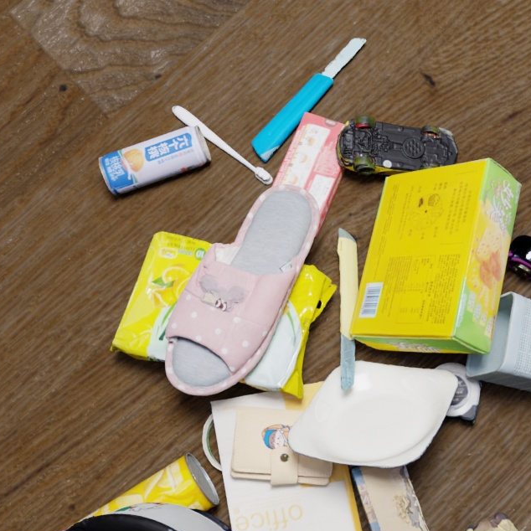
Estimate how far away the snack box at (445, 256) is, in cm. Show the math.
Edge pixels: (454, 164), (417, 352)
Real size parallel to the image plane: about 21.9 cm
Apparent size = sqrt((454 - 417)^2 + (352 - 164)^2) = 192 px
Focal length: about 770 px
Distance from the camera = focal length * real size / apparent size = 770 * 21.9 / 192 = 87.8 cm
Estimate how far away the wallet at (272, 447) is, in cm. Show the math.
Edge pixels: (230, 463), (332, 463)
Real size parallel to the image plane: about 11.6 cm
Apparent size = 332 - 230 = 102 px
Distance from the camera = focal length * real size / apparent size = 770 * 11.6 / 102 = 87.6 cm
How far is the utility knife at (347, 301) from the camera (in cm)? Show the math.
Edge pixels: (347, 231), (351, 389)
Real size parallel to the image plane: about 18.8 cm
Apparent size = sqrt((351 - 347)^2 + (389 - 231)^2) = 158 px
Distance from the camera = focal length * real size / apparent size = 770 * 18.8 / 158 = 91.6 cm
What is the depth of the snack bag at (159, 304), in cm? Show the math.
Edge pixels: (131, 292), (309, 337)
Real size parallel to the image plane: about 22.1 cm
Apparent size = sqrt((309 - 131)^2 + (337 - 292)^2) = 184 px
Distance from the camera = focal length * real size / apparent size = 770 * 22.1 / 184 = 92.5 cm
